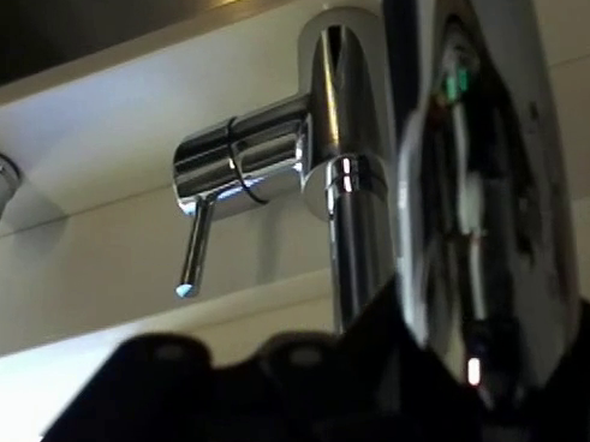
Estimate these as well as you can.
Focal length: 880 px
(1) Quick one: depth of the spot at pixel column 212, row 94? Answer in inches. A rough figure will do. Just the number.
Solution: 20
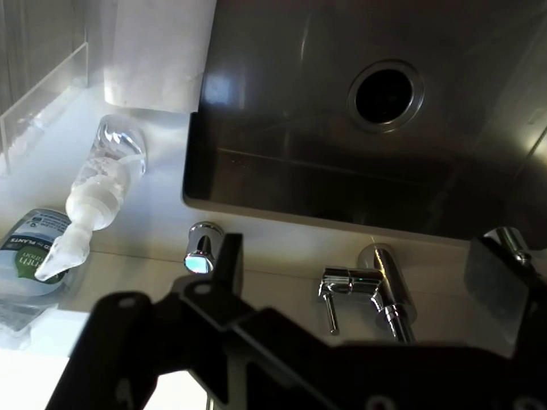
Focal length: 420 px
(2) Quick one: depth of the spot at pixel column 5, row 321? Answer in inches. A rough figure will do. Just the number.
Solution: 16
